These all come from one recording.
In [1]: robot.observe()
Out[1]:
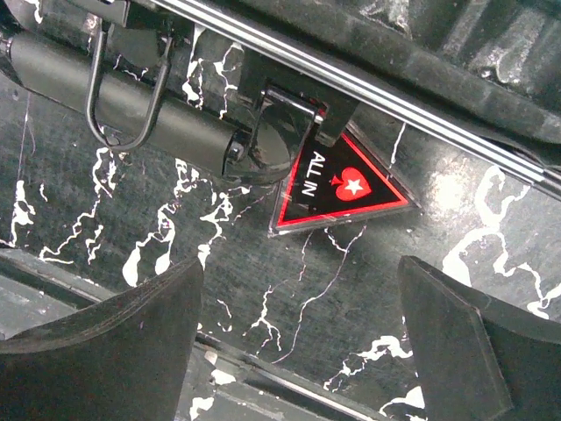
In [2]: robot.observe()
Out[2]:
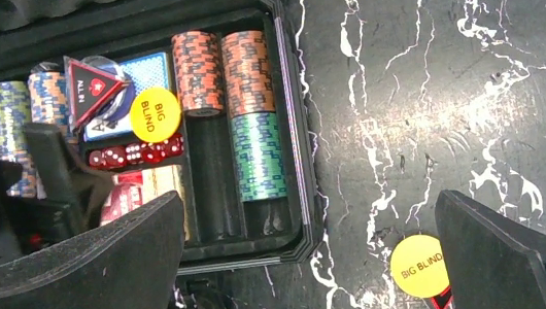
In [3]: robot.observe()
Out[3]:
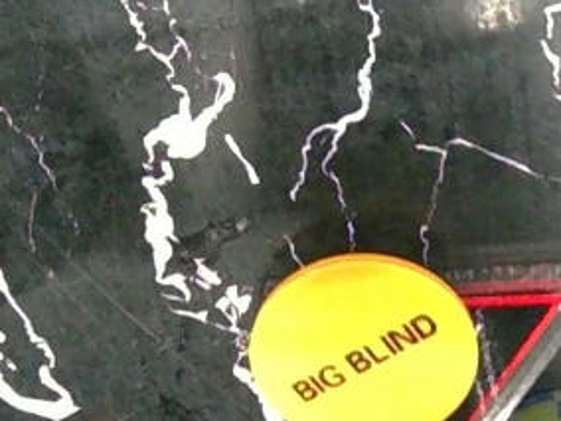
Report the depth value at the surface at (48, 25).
16.6 cm

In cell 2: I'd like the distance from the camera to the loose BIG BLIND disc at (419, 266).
33.9 cm

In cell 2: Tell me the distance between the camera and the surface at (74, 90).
40.7 cm

